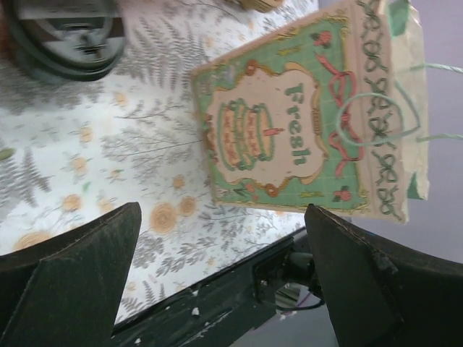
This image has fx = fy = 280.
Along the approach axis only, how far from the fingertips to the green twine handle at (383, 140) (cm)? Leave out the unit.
9.3
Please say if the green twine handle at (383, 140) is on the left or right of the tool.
right
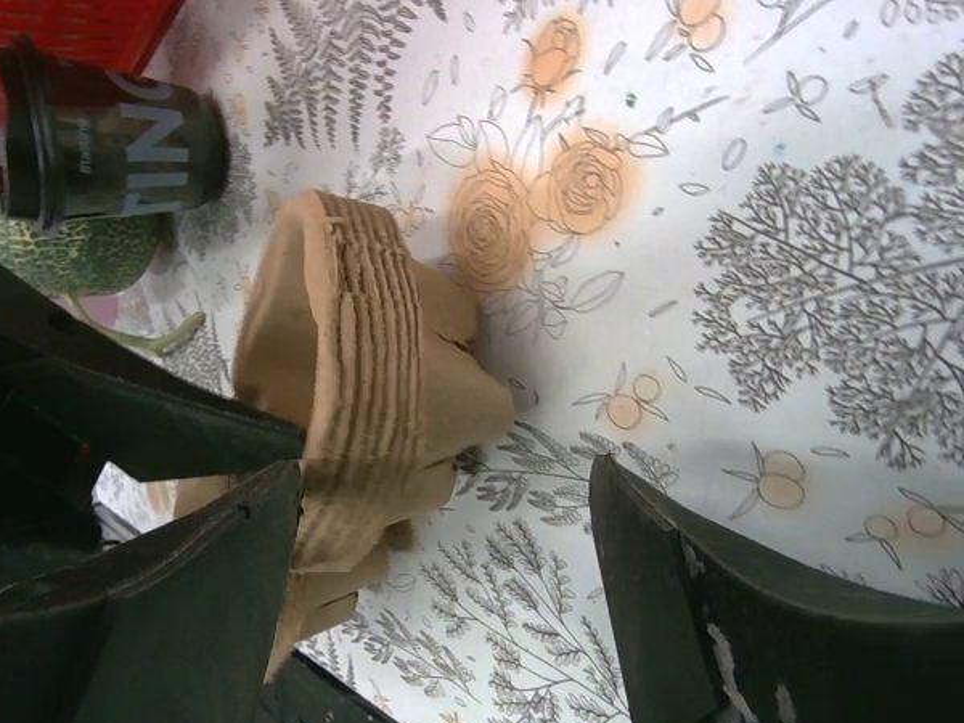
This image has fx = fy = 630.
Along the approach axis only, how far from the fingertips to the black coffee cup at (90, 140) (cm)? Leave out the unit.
19.8
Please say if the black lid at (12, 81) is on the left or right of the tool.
left
